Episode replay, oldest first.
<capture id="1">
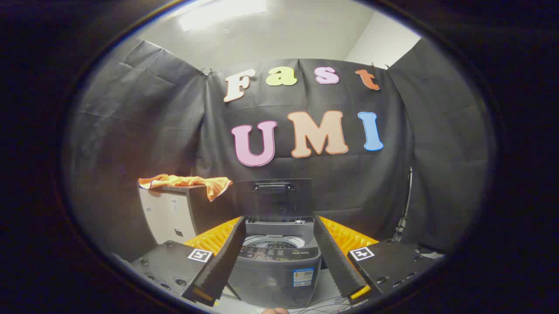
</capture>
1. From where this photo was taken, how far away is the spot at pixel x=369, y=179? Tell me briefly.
It's 76.3 cm away.
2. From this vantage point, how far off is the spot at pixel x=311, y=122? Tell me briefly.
Depth: 79.0 cm.
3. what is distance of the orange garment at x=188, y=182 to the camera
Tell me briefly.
Maybe 41.5 cm.
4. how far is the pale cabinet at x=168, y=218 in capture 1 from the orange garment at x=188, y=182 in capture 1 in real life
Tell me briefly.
Around 18.8 cm.
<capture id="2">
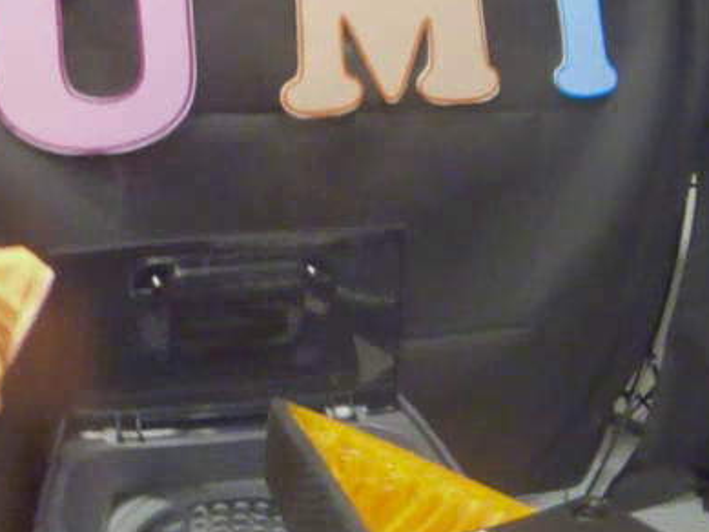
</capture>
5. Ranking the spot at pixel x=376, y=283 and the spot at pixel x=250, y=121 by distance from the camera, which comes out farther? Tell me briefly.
The spot at pixel x=250, y=121 is the farther one.
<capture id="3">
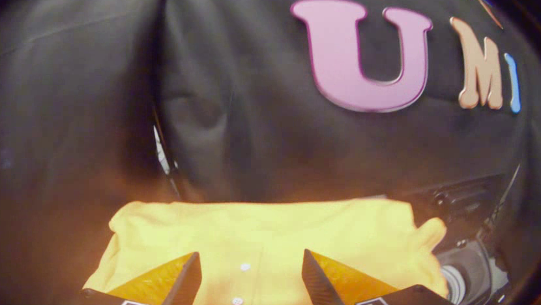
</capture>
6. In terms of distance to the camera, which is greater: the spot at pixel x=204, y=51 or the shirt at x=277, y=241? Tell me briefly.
The spot at pixel x=204, y=51, by depth.
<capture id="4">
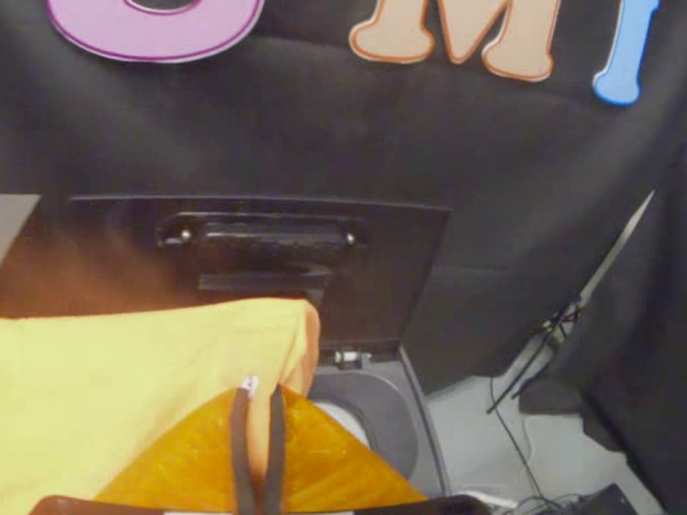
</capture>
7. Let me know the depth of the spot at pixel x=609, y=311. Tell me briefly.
It's roughly 109.8 cm from the lens.
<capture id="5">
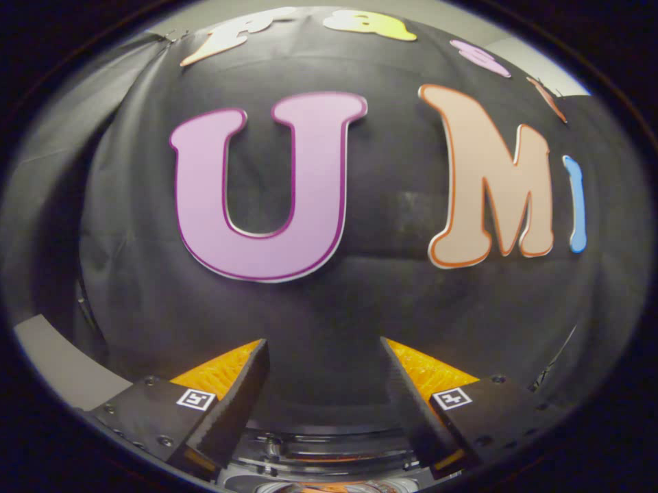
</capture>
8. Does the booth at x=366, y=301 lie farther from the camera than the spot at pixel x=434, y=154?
Yes
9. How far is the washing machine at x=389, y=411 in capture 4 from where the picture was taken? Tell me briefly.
It's 48.8 cm away.
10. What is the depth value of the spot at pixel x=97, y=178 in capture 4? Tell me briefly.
Around 55.1 cm.
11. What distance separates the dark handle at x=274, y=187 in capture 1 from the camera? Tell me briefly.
It's 61.3 cm away.
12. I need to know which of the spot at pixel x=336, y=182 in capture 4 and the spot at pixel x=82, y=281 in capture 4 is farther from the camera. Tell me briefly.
I'd go with the spot at pixel x=336, y=182 in capture 4.
